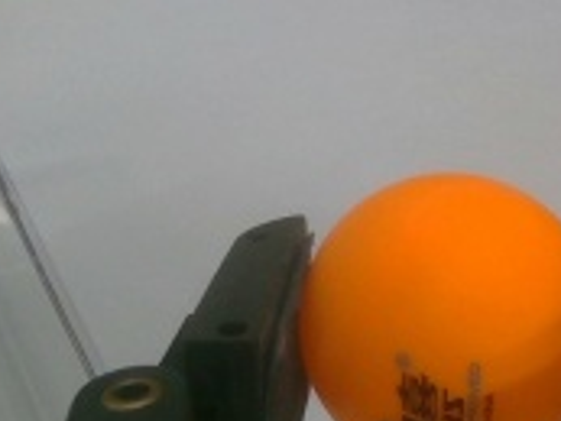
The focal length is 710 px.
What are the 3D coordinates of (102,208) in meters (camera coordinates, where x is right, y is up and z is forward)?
(-0.059, 0.000, 0.249)

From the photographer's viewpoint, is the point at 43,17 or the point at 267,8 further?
the point at 267,8

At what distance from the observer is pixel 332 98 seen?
306 mm

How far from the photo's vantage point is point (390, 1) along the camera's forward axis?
0.357 meters

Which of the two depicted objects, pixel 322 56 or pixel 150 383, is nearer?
pixel 150 383

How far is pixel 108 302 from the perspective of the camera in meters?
0.228

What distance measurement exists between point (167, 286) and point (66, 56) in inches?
4.26

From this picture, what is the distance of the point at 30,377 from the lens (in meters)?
0.211

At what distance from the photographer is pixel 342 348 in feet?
0.248

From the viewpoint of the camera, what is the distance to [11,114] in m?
0.264

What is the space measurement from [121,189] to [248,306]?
18.4cm

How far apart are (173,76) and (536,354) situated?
245 mm

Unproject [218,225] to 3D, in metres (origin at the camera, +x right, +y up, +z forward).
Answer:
(-0.021, -0.005, 0.255)

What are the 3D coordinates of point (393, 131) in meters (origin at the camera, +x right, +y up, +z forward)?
(0.050, 0.034, 0.302)

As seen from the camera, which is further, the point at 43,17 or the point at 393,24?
the point at 393,24

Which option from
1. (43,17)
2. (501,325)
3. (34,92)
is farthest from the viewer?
(43,17)

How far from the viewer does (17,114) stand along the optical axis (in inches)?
10.43

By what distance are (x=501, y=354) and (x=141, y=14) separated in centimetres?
27.4

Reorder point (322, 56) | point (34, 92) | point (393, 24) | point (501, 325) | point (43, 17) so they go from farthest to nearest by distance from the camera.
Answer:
point (393, 24) → point (322, 56) → point (43, 17) → point (34, 92) → point (501, 325)

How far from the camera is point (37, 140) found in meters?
0.260

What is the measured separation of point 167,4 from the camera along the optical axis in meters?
0.318

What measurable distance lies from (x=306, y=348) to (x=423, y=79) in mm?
262

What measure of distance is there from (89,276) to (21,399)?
4.3cm
